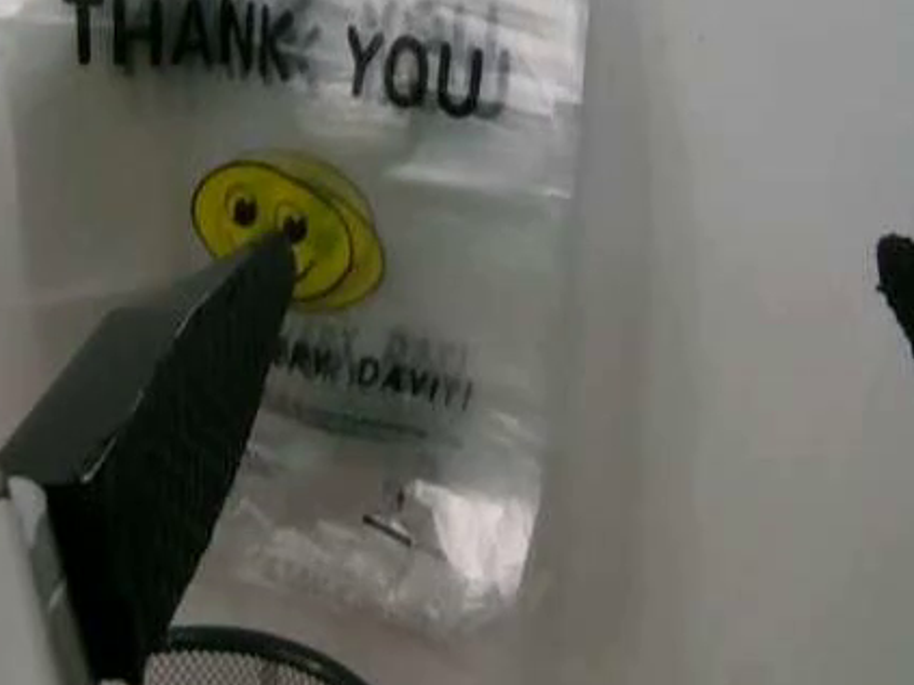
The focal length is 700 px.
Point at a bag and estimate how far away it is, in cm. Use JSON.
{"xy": [217, 55], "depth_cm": 40.2}
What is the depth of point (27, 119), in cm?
35.1
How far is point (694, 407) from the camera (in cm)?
45.3
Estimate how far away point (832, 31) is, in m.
0.414
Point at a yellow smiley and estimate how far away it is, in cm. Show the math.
Pixel: (269, 193)
Edge pixels: (214, 173), (379, 280)
Size in pixels = √((379 - 214)² + (280 - 173)²) = 197 px
Physical size ≈ 11.1 cm
Distance from the camera = focal length × physical size / size in pixels = 700 × 11.1 / 197 = 39.4 cm
